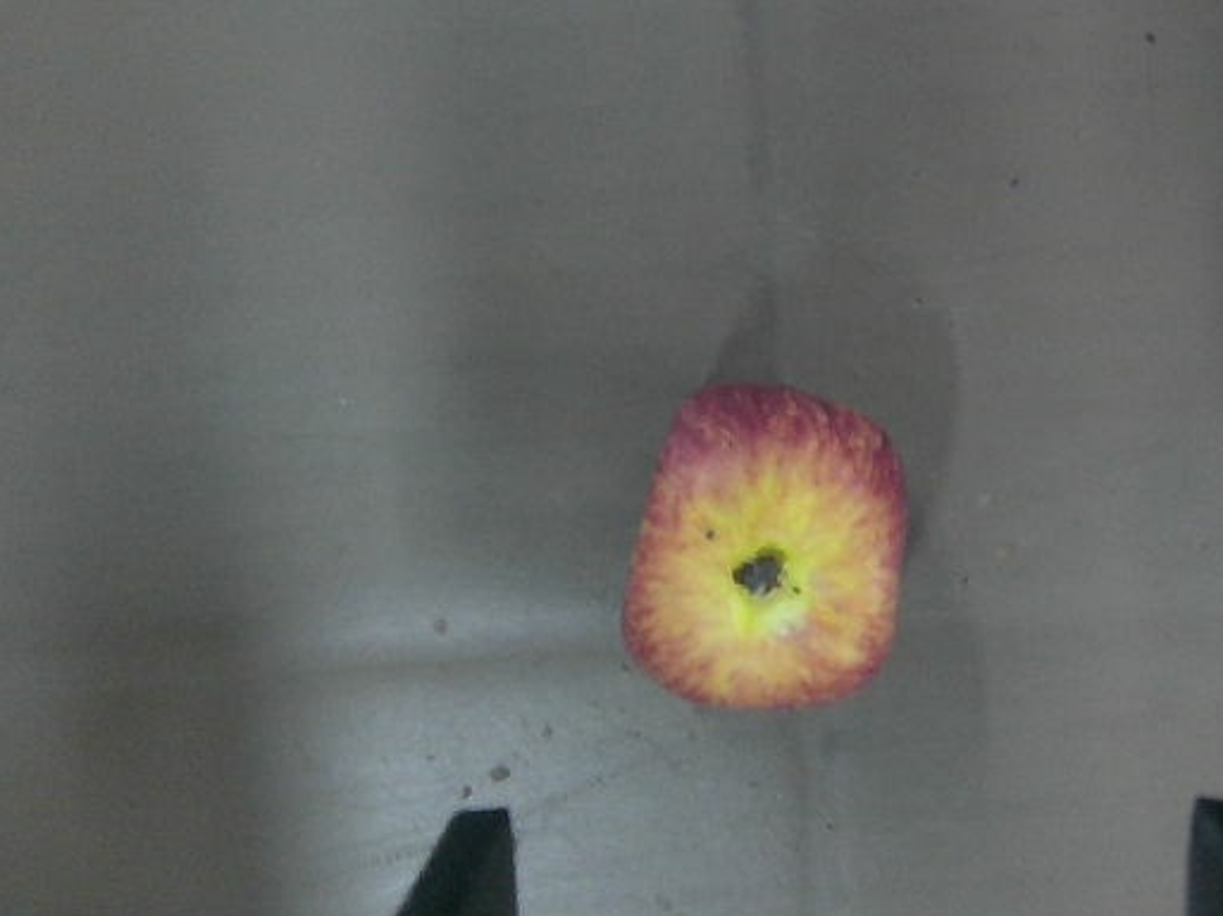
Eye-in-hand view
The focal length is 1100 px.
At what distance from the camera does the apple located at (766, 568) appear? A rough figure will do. approximately 21 cm
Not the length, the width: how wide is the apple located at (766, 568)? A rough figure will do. approximately 5 cm
